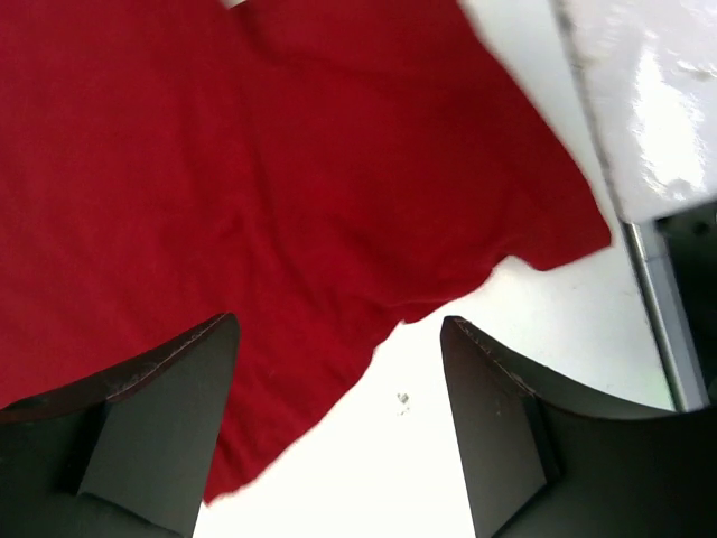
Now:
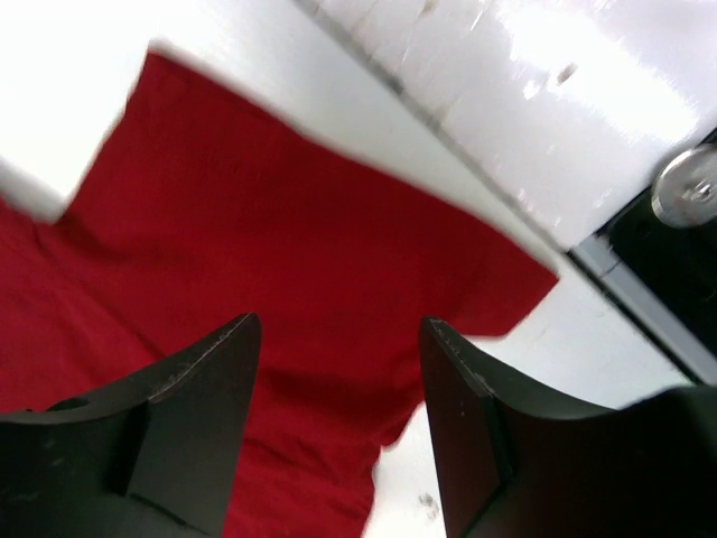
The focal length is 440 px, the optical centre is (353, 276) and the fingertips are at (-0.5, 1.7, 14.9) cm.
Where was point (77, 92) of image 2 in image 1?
out of view
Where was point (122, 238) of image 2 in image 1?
[286, 45]
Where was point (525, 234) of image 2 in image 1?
[603, 193]
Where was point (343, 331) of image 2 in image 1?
[417, 210]
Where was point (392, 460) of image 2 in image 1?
[398, 343]
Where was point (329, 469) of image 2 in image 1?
[342, 328]
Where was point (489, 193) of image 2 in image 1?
[591, 146]
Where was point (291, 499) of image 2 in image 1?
[295, 343]
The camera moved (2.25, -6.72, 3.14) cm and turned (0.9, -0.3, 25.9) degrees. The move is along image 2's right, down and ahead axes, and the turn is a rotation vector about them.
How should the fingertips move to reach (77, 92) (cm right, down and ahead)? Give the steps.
In image 1: out of view, so can't triangulate
Depth by eye ≈ 17.1 cm
Right of the camera ≈ -10.9 cm
Down from the camera ≈ -7.3 cm
From the fingertips = (right, down, depth) − fingertips = (-10.9, -7.3, 17.1) − (-0.5, 1.7, 14.9) = (-10.4, -9.0, 2.2) cm
Would closing now pinch that exact spot? no
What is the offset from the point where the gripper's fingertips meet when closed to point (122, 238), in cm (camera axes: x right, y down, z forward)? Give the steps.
In image 1: (286, 45)
Lens distortion: small
Corrected for the turn = (286, 45) rotated by (-0.9, 0.3, -25.9) degrees = (197, 105)
Disparity in y = 105 − 238 = -133 px
Pixels from centre = 105 − 276 = -171 px
Depth = (focal length × move down − pixels from centre × move ahead) ÷ disparity = (440 × (-6.72) − (-171) × 3.14) ÷ (-133) = (-2956.8 − (-536.94)) ÷ (-133) = -2419.86 ÷ (-133) = 18.2 cm
Right of the camera = (x − centre x) × depth ÷ focal length = (122 − 353) × 18.2 ÷ 440 = -9.6 cm
Down from the camera = (y − centre y) × depth ÷ focal length = (238 − 276) × 18.2 ÷ 440 = -1.6 cm
From the fingertips = (right, down, depth) − fingertips = (-9.6, -1.6, 18.2) − (-0.5, 1.7, 14.9) = (-9.1, -3.3, 3.3) cm
Would closing now pinch that exact spot? no
